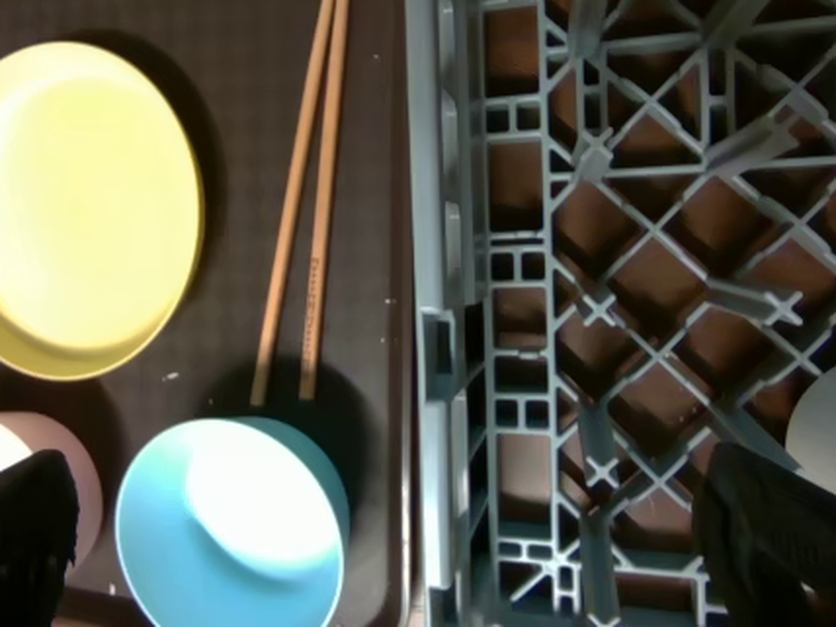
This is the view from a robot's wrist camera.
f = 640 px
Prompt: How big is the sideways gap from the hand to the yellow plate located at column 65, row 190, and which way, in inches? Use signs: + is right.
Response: -7.1

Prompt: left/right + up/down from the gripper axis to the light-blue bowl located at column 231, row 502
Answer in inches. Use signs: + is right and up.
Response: (-3.1, -7.2)

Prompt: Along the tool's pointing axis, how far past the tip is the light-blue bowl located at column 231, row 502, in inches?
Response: 7.3

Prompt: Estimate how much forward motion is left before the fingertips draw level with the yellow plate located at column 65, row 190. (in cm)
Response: 27.9

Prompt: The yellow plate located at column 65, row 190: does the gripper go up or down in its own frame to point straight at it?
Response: down

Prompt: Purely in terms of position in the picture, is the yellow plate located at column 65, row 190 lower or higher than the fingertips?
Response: higher

